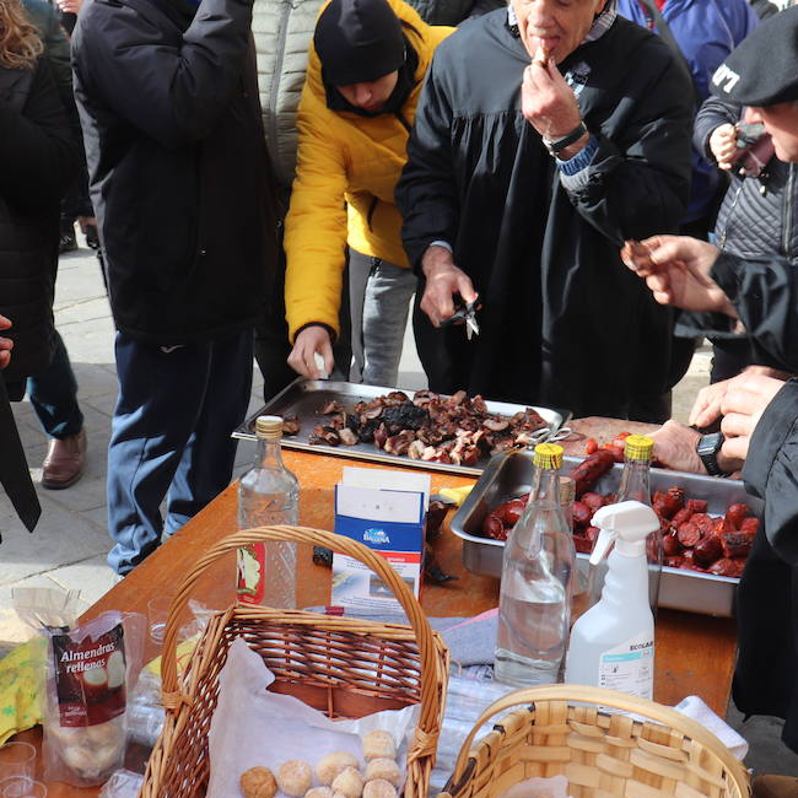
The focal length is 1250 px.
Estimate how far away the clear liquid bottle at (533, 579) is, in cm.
191.7
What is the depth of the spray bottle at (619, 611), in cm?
179.0
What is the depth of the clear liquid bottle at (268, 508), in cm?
219.3
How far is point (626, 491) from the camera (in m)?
2.098
